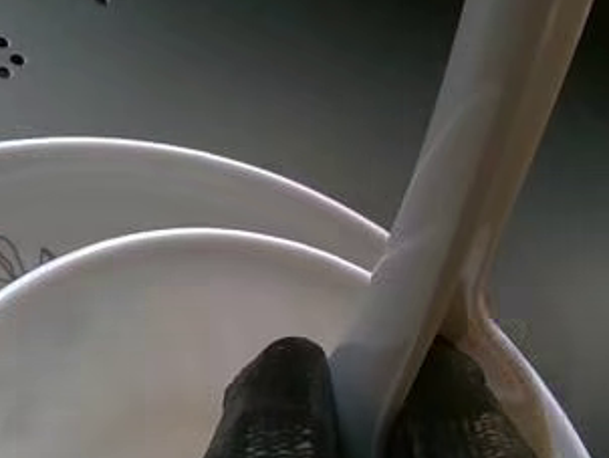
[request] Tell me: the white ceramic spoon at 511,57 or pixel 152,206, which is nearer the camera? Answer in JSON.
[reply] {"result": "white ceramic spoon at 511,57"}
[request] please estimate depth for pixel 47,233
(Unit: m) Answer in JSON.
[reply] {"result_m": 0.174}
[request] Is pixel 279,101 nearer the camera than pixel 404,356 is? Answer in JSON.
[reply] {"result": false}
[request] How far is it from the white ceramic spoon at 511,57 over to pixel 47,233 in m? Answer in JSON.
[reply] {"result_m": 0.129}
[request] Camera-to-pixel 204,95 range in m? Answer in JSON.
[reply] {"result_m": 0.260}
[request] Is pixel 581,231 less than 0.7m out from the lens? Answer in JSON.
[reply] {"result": true}
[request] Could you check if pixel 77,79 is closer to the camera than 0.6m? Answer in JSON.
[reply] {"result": true}
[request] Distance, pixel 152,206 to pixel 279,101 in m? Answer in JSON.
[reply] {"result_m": 0.098}
